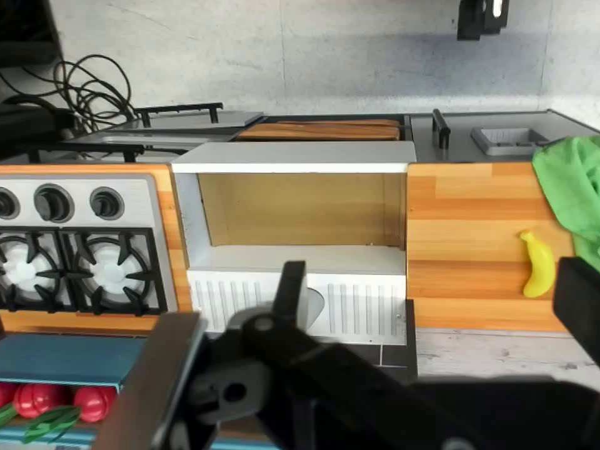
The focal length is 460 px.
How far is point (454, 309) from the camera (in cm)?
64.6
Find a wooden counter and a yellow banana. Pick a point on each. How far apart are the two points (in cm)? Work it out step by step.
Wooden counter: pixel (468, 219), depth ≈ 58.8 cm
Yellow banana: pixel (540, 265), depth ≈ 58.7 cm
Gap across the image ≈ 10.9 cm
Depth gap = 58.8 - 58.7 = 0.1 cm
Total distance = √(gap across the image² + depth gap²) = √(10.9² + 0.1²) = 10.9 cm
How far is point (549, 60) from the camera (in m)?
1.024
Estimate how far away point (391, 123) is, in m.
0.950
